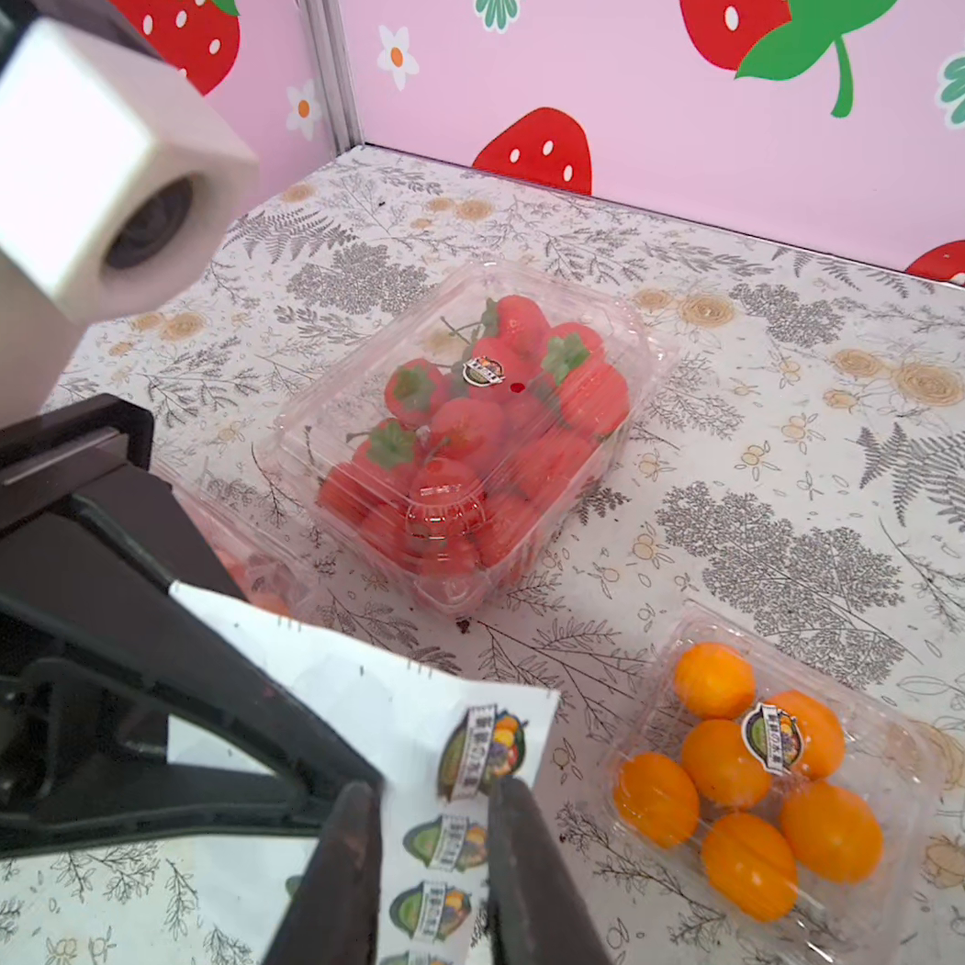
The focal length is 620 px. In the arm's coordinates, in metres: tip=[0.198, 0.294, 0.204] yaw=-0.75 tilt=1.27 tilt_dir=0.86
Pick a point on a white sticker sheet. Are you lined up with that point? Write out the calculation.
White sticker sheet: pixel (371, 702)
Going straight down, the gripper lands at: (462, 912)
Gap right in the picture ≈ -0.011 m
Gap up in the picture ≈ 0.018 m
Picture right, in the arm's axes = (cos(yaw), sin(yaw)) = (cos(-0.75), sin(-0.75)) = (0.732, -0.682)
Picture up, in the arm's axes = (-sin(yaw), cos(yaw)) = (0.682, 0.732)
Move = gap right × picture right + gap up × picture up = -0.011 × (0.732, -0.682) + 0.018 × (0.682, 0.732) = (0.004, 0.021) m
Goal = tip + move = (0.198, 0.294) + (0.004, 0.021) = (0.202, 0.315) m
Distance to move = √(0.004² + 0.021²) = 0.021 m
Lined up (within 0.02 m)? 0.021 ≥ 0.02, so no
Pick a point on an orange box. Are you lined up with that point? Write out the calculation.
Orange box: pixel (762, 788)
Going straight down, the gripper lands at: (462, 912)
Gap right in the picture ≈ 0.109 m
Gap up in the picture ≈ 0.059 m
Picture right, in the arm's axes = (cos(yaw), sin(yaw)) = (cos(-0.75), sin(-0.75)) = (0.732, -0.682)
Picture up, in the arm's axes = (-sin(yaw), cos(yaw)) = (0.682, 0.732)
Move = gap right × picture right + gap up × picture up = 0.109 × (0.732, -0.682) + 0.059 × (0.682, 0.732) = (0.120, -0.031) m
Goal = tip + move = (0.198, 0.294) + (0.120, -0.031) = (0.318, 0.263) m
Distance to move = √(0.120² + (-0.031)²) = 0.124 m
Lined up (within 0.02 m)? 0.124 ≥ 0.02, so no
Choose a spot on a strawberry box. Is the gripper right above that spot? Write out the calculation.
Strawberry box: pixel (476, 444)
Going straight down, the gripper lands at: (462, 912)
Gap right in the picture ≈ 0.008 m
Gap up in the picture ≈ 0.213 m
Picture right, in the arm's axes = (cos(yaw), sin(yaw)) = (cos(-0.75), sin(-0.75)) = (0.732, -0.682)
Picture up, in the arm's axes = (-sin(yaw), cos(yaw)) = (0.682, 0.732)
Move = gap right × picture right + gap up × picture up = 0.008 × (0.732, -0.682) + 0.213 × (0.682, 0.732) = (0.151, 0.150) m
Goal = tip + move = (0.198, 0.294) + (0.151, 0.150) = (0.349, 0.444) m
Distance to move = √(0.151² + 0.150²) = 0.213 m
Lined up (within 0.02 m)? 0.213 ≥ 0.02, so no
